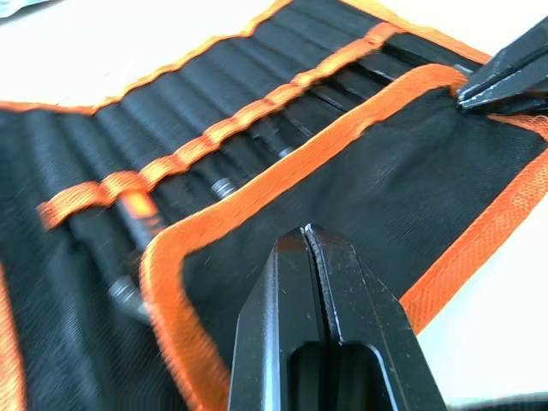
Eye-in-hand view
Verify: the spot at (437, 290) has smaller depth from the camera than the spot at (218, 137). yes
